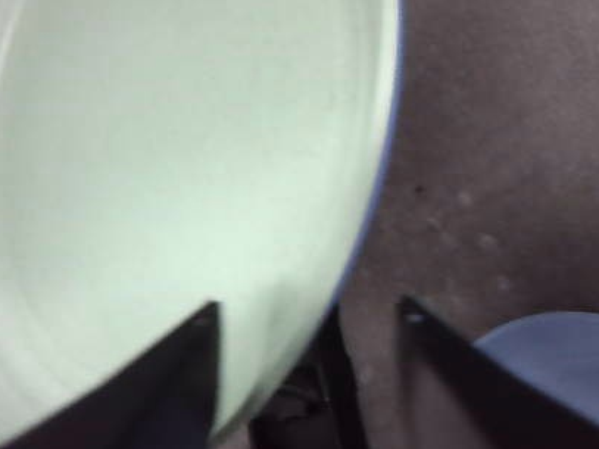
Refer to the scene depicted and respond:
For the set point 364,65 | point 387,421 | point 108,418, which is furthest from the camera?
point 387,421

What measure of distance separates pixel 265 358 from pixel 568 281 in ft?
0.683

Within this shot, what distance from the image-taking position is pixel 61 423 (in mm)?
87

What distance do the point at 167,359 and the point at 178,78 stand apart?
104 mm

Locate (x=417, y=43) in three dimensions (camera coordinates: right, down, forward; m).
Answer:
(0.067, -0.104, 0.376)

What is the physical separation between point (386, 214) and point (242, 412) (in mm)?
282

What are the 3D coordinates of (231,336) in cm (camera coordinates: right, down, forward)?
(-1.6, 2.6, 16.0)

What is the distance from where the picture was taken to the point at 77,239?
0.659ft

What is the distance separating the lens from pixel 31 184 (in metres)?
0.213

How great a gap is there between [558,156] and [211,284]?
0.204m

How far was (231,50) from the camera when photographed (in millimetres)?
175

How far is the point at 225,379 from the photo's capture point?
0.158 meters

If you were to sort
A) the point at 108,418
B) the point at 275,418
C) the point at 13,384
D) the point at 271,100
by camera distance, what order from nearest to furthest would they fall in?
the point at 108,418 < the point at 271,100 < the point at 13,384 < the point at 275,418

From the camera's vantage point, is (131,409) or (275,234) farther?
(275,234)

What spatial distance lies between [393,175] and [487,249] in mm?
79

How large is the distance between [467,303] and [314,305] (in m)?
0.242

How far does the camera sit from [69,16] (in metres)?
0.212

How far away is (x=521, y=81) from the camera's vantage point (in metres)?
0.321

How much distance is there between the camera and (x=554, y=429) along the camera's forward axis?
84 mm

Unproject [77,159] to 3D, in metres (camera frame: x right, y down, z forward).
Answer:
(-0.068, -0.020, 0.205)

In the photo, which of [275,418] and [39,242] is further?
[275,418]

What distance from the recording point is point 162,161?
187 millimetres
